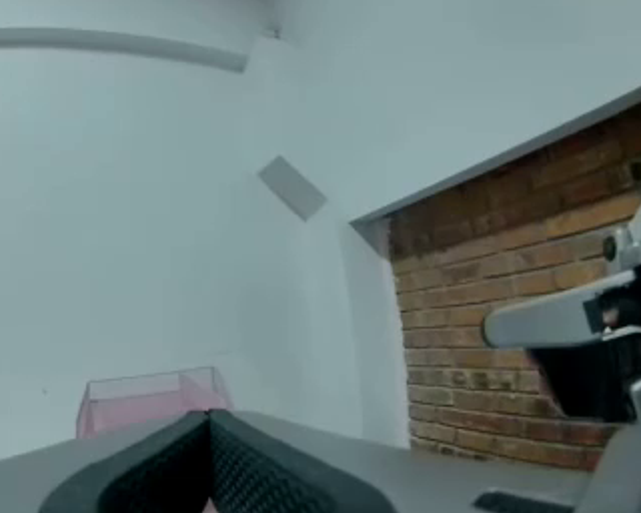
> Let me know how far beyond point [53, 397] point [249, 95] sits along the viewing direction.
60.1 cm
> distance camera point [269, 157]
96.7 cm
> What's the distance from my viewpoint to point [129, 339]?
60.8 cm
